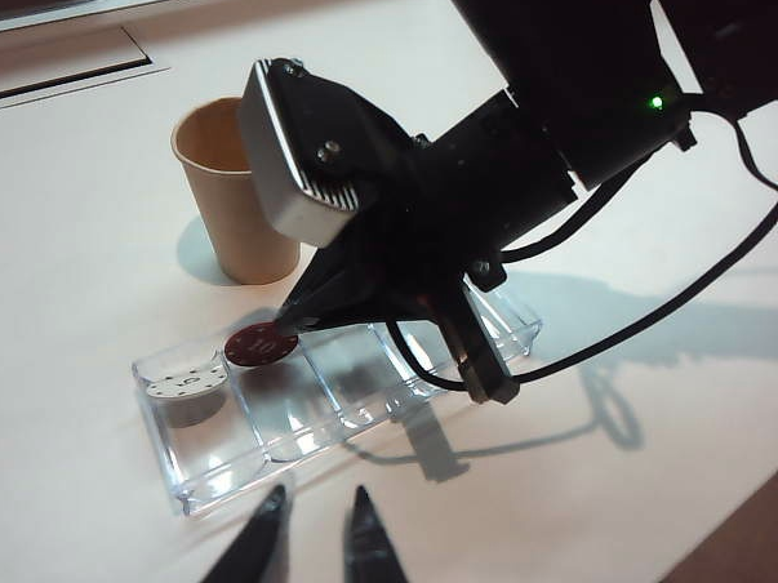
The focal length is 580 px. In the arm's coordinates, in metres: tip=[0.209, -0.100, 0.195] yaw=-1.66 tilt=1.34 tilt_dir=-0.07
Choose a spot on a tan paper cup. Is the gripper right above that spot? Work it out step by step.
Tan paper cup: at (230, 196)
Where the gripper would land: below the picture
Offset right in the picture: about -0.071 m
Offset up in the picture: about 0.204 m
Picture right, in the arm's axes = (cos(yaw), sin(yaw)) = (cos(-1.66), sin(-1.66)) = (-0.089, -0.996)
Picture up, in the arm's axes = (-sin(yaw), cos(yaw)) = (0.996, -0.089)
Move = offset right * picture right + offset up * picture up = -0.071 * (-0.089, -0.996) + 0.204 * (0.996, -0.089) = (0.210, 0.053) m
Goal = tip + move = (0.209, -0.100) + (0.210, 0.053) = (0.419, -0.047) m
Length of the move = sqrt(0.210^2 + 0.053^2) = 0.217 m
Lined up (within 0.02 m)? 0.217 >= 0.02, so no
